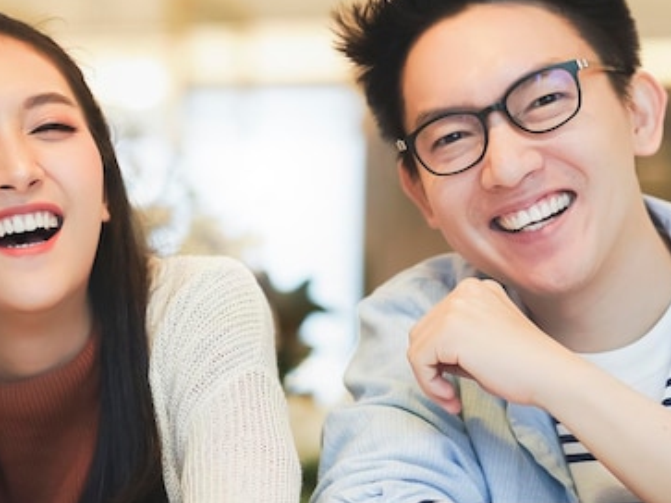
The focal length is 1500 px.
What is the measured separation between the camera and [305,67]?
4.94 metres

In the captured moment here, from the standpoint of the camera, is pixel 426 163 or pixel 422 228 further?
pixel 422 228

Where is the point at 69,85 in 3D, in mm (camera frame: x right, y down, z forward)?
(-293, -182, 1659)

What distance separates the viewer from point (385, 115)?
5.46 feet

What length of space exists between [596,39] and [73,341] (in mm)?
656

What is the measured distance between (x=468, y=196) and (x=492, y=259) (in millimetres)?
68

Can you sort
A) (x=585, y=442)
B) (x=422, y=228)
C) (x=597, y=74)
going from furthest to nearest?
1. (x=422, y=228)
2. (x=597, y=74)
3. (x=585, y=442)

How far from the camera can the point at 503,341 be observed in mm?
1291

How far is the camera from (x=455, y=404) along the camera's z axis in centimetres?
134

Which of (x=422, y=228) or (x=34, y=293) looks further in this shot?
(x=422, y=228)

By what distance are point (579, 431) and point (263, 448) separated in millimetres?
280

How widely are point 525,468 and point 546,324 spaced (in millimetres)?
165

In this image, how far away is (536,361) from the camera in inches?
50.3

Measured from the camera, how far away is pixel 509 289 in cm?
160

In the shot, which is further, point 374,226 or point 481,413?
point 374,226

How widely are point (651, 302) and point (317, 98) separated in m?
3.46

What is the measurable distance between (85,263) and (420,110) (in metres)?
0.38

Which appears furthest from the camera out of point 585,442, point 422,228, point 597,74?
point 422,228

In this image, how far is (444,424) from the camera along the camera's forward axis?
1.48 meters

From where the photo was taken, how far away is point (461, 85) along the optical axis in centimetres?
147

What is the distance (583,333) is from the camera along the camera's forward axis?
1.55 metres

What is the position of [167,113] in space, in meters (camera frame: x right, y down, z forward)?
(-0.54, -0.44, 4.86)

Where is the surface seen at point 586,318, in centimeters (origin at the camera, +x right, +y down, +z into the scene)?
(26, 7, 154)
